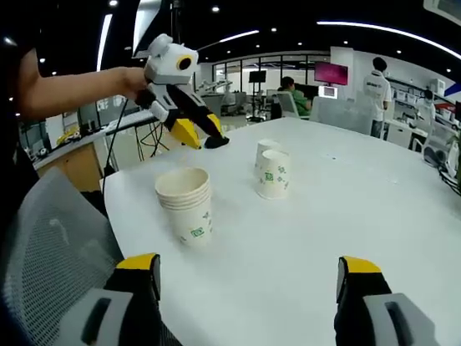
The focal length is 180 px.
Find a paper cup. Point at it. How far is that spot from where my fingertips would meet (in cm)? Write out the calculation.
Where the fingertips would meet: pixel (263, 244), depth ~ 12.8 cm
Paper cup: pixel (274, 173), depth ~ 33.1 cm
Ahead = object depth - fingertip depth = 33.1 - 12.8 = 20.3 cm
Right of the fingertips ~ 3.8 cm
Down from the fingertips ~ -5.5 cm
Total distance = sqrt(ahead**2 + right**2 + down**2) = sqrt(20.3**2 + 3.8**2 + (-5.5)**2) = 21.4 cm
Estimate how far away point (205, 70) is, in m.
4.962
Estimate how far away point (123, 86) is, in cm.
23.0
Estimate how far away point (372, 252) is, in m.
0.207
